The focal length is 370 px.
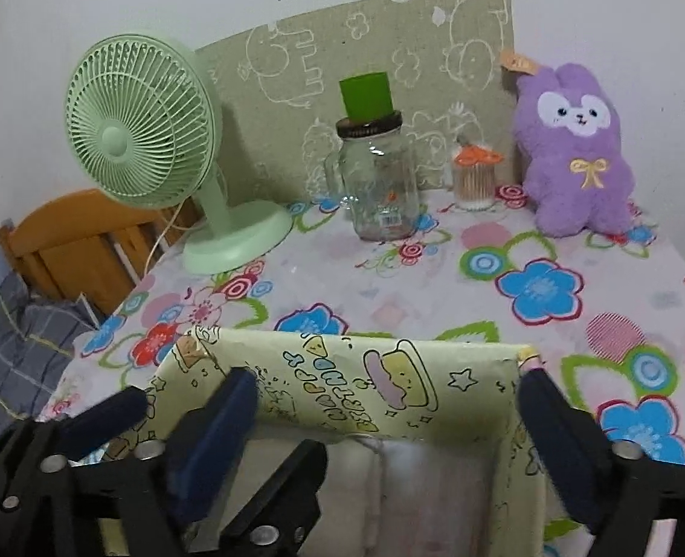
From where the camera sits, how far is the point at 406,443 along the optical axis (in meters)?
0.202

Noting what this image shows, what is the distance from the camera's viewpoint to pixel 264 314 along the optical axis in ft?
1.222

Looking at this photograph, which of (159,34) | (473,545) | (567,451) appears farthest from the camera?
(159,34)

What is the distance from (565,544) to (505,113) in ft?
1.570

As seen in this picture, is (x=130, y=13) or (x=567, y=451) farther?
(x=130, y=13)

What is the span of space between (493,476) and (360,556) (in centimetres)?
8.4

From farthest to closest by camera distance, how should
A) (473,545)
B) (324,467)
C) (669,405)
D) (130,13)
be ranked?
(130,13) → (669,405) → (473,545) → (324,467)

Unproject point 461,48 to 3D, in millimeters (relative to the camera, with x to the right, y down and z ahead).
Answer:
(143, -293, 389)

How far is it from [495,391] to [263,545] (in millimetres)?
128

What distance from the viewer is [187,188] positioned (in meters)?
0.391

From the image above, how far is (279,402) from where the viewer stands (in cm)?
21.8

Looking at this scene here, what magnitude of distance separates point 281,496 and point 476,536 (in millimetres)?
123

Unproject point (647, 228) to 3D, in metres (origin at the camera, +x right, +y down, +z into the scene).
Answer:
(0.352, -0.059, 0.324)

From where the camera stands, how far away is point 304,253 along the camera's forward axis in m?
0.451

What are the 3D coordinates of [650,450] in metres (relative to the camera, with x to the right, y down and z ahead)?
(0.190, 0.112, 0.156)

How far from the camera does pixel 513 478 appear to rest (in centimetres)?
11.2

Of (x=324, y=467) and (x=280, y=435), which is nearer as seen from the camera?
(x=324, y=467)

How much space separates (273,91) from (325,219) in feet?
0.676

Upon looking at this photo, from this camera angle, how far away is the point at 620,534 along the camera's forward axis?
39 millimetres

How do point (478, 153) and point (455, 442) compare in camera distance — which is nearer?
point (455, 442)

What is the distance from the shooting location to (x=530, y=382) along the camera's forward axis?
93mm

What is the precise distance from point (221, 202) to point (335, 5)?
306mm

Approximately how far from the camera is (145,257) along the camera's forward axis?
28.07 inches
